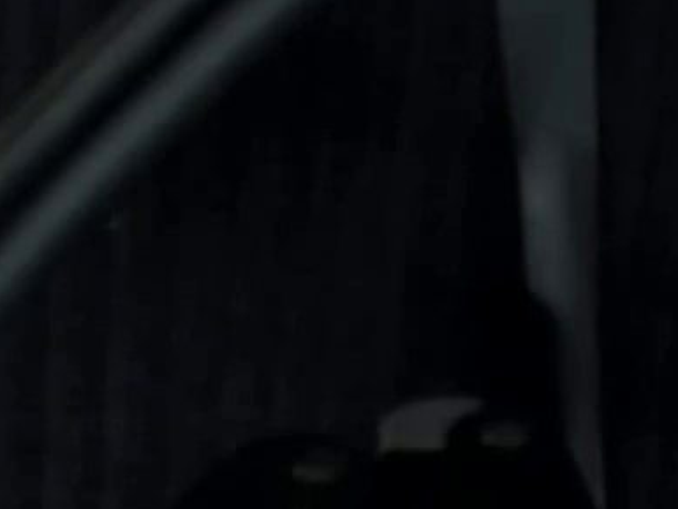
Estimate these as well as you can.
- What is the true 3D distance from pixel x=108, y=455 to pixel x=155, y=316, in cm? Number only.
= 2.0
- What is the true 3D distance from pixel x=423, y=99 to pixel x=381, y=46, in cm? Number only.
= 0.9
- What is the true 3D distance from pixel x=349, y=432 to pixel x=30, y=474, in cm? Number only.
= 4.4
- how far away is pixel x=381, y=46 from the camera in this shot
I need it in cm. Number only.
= 16.9
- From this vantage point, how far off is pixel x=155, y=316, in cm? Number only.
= 17.5
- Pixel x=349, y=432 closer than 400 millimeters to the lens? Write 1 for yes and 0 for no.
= 1
